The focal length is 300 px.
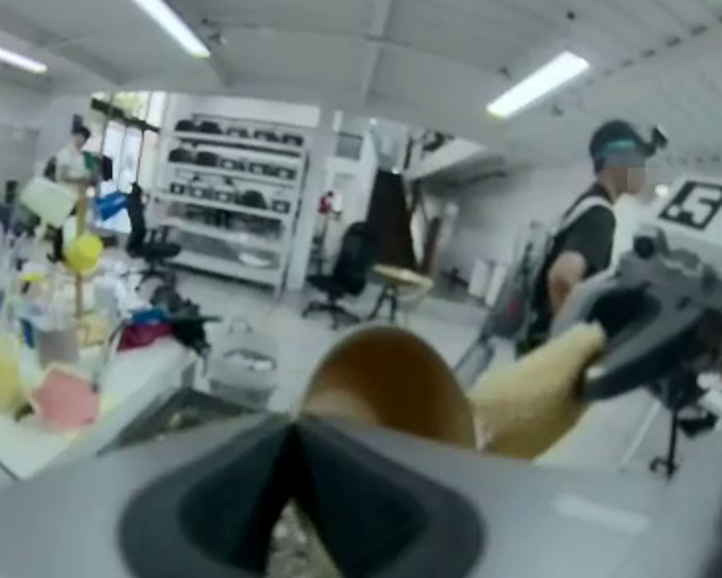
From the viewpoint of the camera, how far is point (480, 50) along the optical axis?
2181mm

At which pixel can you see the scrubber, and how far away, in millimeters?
[545,383], 145 millimeters

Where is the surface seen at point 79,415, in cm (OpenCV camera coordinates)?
(-40.0, 20.1, 29.7)

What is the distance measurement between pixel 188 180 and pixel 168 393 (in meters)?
3.658

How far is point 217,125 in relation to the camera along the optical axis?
3271 millimetres

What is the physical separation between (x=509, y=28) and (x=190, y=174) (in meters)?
3.776

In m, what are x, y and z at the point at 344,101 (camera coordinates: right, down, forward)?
(-0.130, -2.499, 3.555)

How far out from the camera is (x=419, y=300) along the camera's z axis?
8.286 ft

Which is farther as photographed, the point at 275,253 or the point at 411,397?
the point at 275,253

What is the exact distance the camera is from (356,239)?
3.314 metres

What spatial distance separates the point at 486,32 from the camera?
1918mm

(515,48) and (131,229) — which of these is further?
(131,229)

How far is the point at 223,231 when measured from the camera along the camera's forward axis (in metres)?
3.506

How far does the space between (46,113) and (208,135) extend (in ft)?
10.124

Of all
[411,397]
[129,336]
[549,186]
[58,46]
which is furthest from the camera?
[549,186]

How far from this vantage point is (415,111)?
3.682 m

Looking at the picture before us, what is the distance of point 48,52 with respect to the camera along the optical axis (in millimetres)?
1602

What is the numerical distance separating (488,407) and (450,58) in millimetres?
3157
